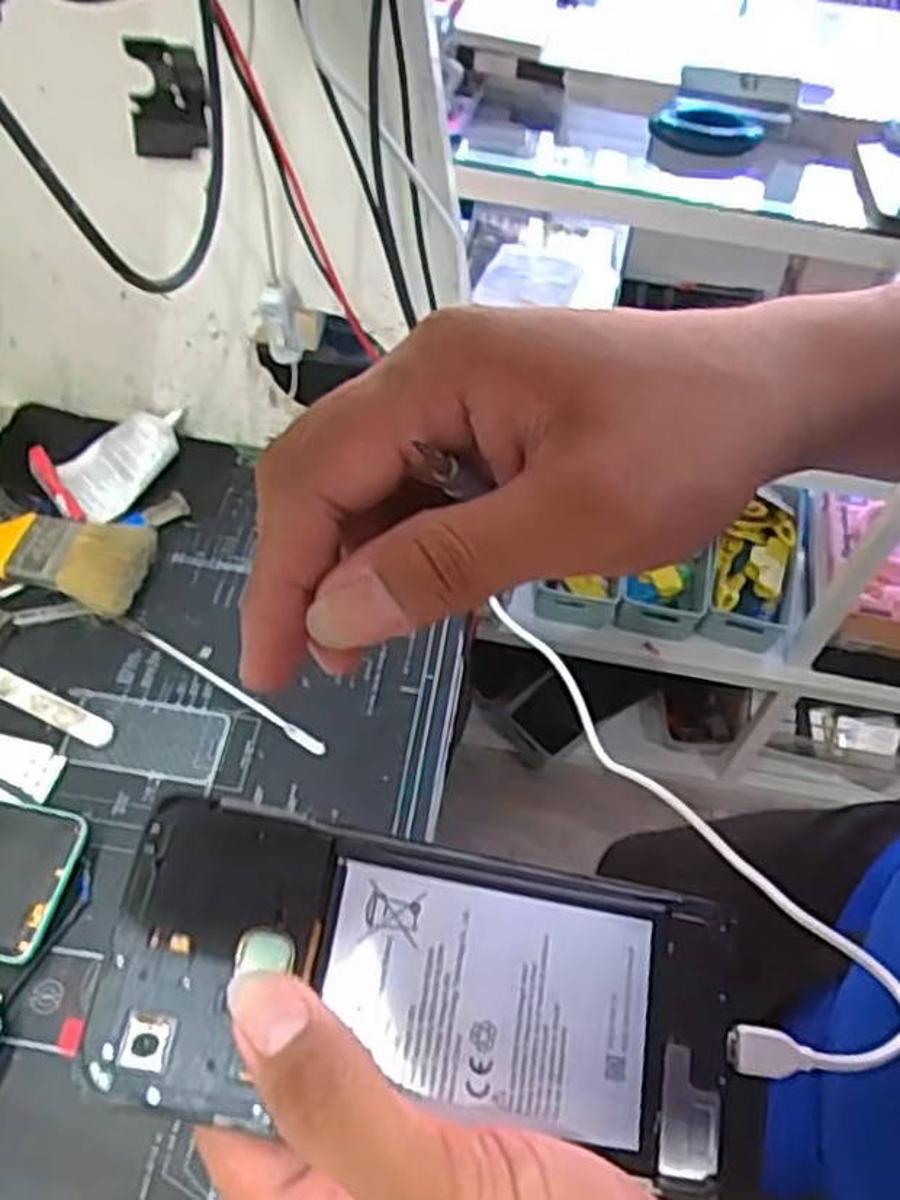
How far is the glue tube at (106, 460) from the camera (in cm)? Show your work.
Endpoints: (29, 466), (182, 416)
Physical span ≈ 10.8 cm
Apparent span = √((182 - 29)² + (466 - 416)²) = 161 px
Focal length ≈ 960 px
Distance from the camera = focal length · physical span / apparent span = 960 · 10.8 / 161 = 64.4 cm
